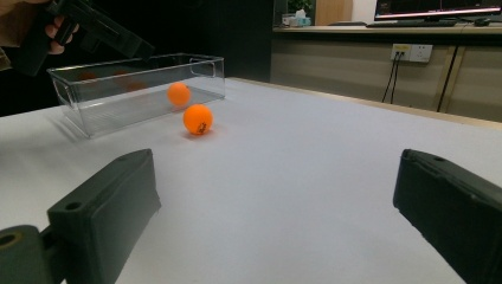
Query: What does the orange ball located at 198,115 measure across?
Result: Around 3.7 cm.
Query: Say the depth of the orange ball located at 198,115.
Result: Around 33.7 cm.
